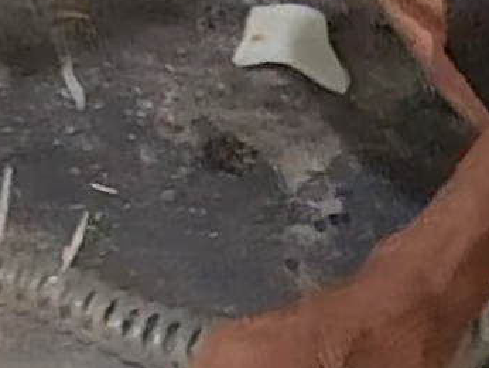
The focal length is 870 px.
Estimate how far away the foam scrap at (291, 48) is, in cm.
90.7
